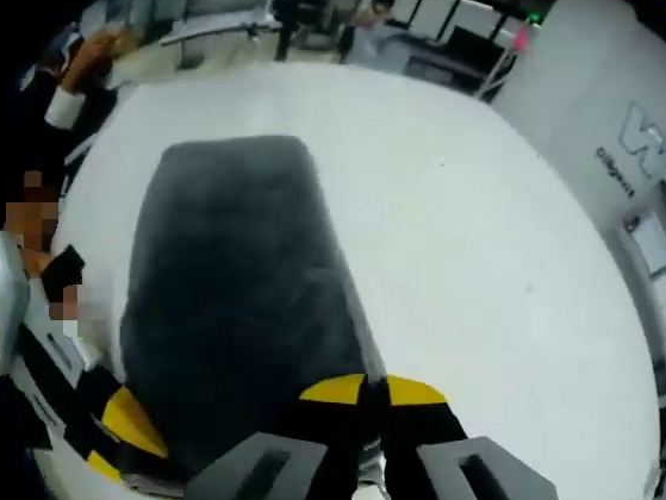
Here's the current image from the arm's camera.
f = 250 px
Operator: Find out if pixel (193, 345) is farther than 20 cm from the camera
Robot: no
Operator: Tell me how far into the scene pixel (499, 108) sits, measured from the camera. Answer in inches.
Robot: About 75.2 in from the camera.
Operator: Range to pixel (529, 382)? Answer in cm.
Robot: It's about 18.0 cm away.
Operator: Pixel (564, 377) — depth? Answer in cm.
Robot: 18.4 cm from the camera.
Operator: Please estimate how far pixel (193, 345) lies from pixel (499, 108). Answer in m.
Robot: That's roughly 2.963 m.
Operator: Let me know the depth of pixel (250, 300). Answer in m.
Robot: Looks like 0.157 m.
